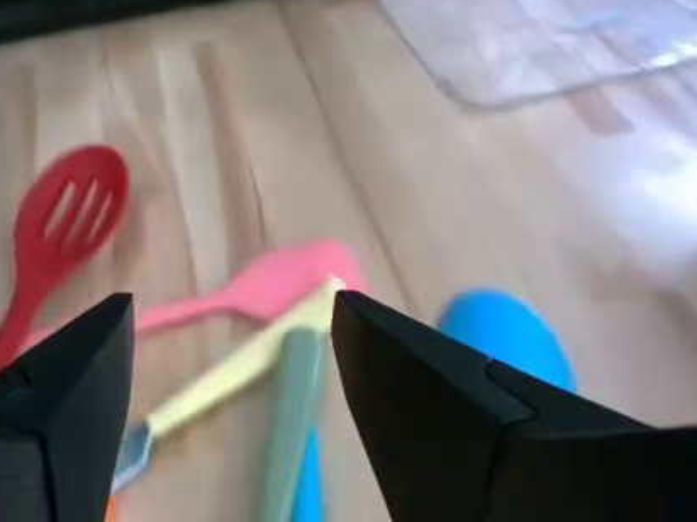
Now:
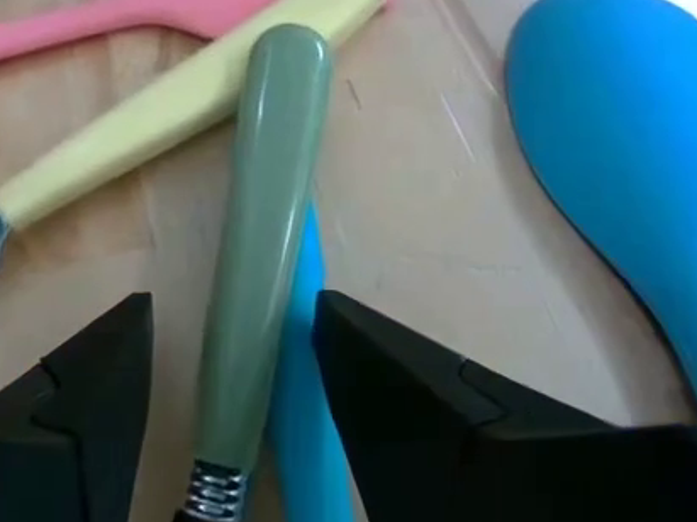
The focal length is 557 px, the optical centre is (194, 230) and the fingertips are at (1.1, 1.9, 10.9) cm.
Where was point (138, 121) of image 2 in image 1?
[222, 378]
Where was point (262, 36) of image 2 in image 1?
[286, 336]
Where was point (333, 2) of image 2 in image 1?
[327, 308]
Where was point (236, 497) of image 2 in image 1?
out of view
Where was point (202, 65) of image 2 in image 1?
[256, 347]
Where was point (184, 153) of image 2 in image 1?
[245, 396]
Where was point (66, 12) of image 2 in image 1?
[179, 304]
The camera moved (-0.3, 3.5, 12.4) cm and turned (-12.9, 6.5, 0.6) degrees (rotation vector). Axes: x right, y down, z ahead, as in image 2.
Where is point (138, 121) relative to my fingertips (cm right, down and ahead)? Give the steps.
In image 1: (222, 378)
Lens distortion: small
Corrected for the turn = (222, 378) rotated by (12.9, -6.5, -0.6) degrees = (159, 249)
Parallax in y = 249 − 121 = 128 px
Pixels from centre = 249 − 230 = 19 px
Depth = (focal length × move down − pixels from centre × move ahead) ÷ parallax = (557 × 3.5 − 19 × 12.4) ÷ 128 = (1949.5 − 235.6) ÷ 128 = 1713.9 ÷ 128 = 13.4 cm
Right of the camera = (x − centre x) × depth ÷ focal length = (138 − 194) × 13.4 ÷ 557 = -1.3 cm
Down from the camera = (y − centre y) × depth ÷ focal length = (121 − 230) × 13.4 ÷ 557 = -2.6 cm
Offset = (right, down, depth) − fingertips = (-1.3, -2.6, 13.4) − (1.1, 1.9, 10.9) = (-2.4, -4.5, 2.5) cm
Between the fingers? no
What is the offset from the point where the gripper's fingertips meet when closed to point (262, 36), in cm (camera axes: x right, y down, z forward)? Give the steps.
In image 1: (286, 336)
Lens distortion: small
Corrected for the turn = (286, 336) rotated by (12.9, -6.5, -0.6) degrees = (221, 208)
Parallax in y = 208 − 36 = 172 px
Pixels from centre = 208 − 230 = -22 px
Depth = (focal length × move down − pixels from centre × move ahead) ÷ parallax = (557 × 3.5 − (-22) × 12.4) ÷ 172 = (1949.5 − (-272.8)) ÷ 172 = 2222.3 ÷ 172 = 12.9 cm
Right of the camera = (x − centre x) × depth ÷ focal length = (262 − 194) × 12.9 ÷ 557 = 1.6 cm
Down from the camera = (y − centre y) × depth ÷ focal length = (36 − 230) × 12.9 ÷ 557 = -4.5 cm
Offset = (right, down, depth) − fingertips = (1.6, -4.5, 12.9) − (1.1, 1.9, 10.9) = (0.5, -6.4, 2.0) cm
Between the fingers? no
